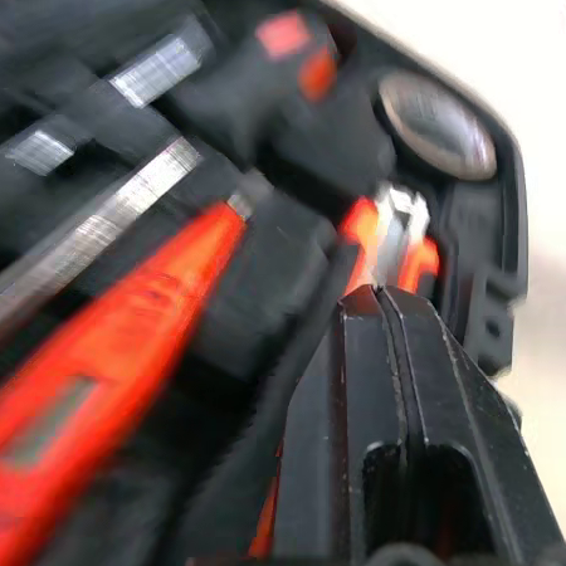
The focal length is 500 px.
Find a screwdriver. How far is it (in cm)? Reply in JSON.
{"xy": [14, 469], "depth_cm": 7.0}
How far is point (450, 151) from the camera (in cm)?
17.7
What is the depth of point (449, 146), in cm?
17.8
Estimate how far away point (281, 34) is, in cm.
16.7
